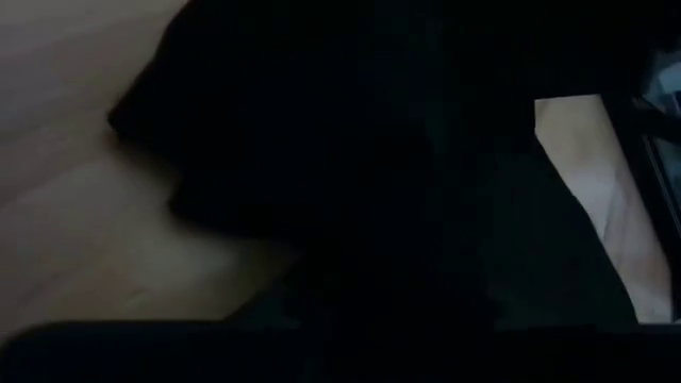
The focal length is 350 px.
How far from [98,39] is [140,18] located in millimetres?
14

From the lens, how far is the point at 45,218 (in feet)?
0.247

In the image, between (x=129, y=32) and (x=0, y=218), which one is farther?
(x=129, y=32)

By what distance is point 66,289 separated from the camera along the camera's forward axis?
0.250ft

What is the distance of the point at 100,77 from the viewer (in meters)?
0.086

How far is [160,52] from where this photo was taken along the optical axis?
9.6 cm

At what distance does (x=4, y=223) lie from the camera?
0.232 ft

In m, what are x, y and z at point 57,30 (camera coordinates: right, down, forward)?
(-0.069, -0.040, 0.082)

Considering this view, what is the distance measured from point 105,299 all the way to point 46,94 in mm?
50

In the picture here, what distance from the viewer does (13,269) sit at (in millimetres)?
71

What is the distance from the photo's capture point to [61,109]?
80 mm

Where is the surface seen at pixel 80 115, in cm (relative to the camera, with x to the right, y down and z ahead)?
(-6.3, -1.9, 8.2)

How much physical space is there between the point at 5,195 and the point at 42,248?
13mm

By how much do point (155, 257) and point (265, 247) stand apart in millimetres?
30

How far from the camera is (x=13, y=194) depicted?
0.238 feet

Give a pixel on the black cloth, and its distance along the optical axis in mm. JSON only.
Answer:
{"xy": [318, 160], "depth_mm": 125}
